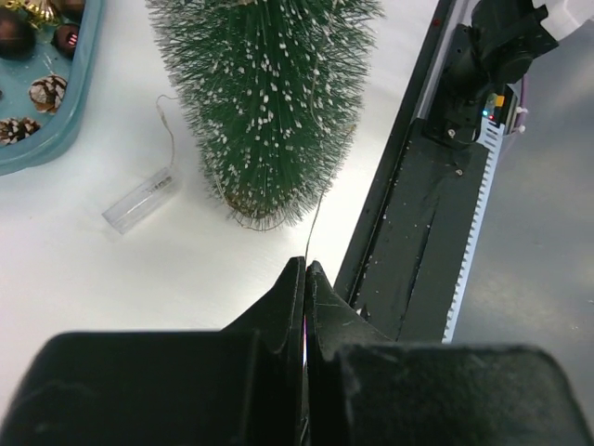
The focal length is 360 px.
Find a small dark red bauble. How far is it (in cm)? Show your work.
Position in the image: (65, 41)
Edges: (61, 54), (69, 23)
Apparent size = sqrt((69 - 61)**2 + (54 - 23)**2) = 32 px
Real size ~ 3.3 cm
Depth = focal length * real size / apparent size = 360 * 3.3 / 32 = 37.1 cm
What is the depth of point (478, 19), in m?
0.401
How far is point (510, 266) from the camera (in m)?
0.471
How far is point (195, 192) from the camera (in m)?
0.398
